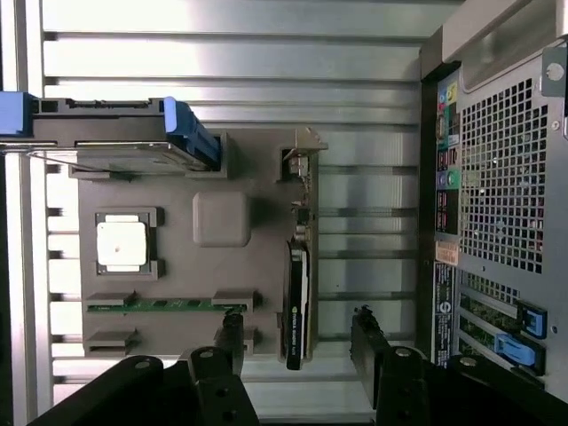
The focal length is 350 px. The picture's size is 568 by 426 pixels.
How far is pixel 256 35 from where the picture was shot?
319 millimetres

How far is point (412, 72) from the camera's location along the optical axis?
0.32 m

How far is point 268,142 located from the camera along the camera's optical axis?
12.48 inches

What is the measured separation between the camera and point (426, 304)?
0.32 m

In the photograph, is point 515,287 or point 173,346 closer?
point 515,287

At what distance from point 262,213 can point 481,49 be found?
8.33 inches

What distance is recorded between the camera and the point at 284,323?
26.7 centimetres

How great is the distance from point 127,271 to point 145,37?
213mm

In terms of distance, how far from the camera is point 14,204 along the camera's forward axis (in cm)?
32.0

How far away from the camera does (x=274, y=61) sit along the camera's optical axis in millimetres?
320

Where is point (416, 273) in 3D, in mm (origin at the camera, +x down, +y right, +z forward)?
(52, 123, 322)

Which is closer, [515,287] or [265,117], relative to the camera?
[515,287]

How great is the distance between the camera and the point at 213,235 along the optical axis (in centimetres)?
18.0

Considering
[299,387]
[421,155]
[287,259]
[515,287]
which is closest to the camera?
[515,287]

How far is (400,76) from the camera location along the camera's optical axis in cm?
32.2

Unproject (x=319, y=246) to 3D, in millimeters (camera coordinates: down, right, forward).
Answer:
(27, 34, 329)

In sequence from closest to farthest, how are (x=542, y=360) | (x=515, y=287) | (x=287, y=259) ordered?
1. (x=542, y=360)
2. (x=515, y=287)
3. (x=287, y=259)

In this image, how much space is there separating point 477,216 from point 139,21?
33.3 cm

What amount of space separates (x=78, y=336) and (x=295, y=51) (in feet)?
1.10

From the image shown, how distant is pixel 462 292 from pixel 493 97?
160 millimetres

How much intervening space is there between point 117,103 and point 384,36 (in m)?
0.26

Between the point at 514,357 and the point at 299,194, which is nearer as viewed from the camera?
the point at 514,357

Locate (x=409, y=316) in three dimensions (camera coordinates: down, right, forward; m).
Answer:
(0.095, 0.120, 0.332)
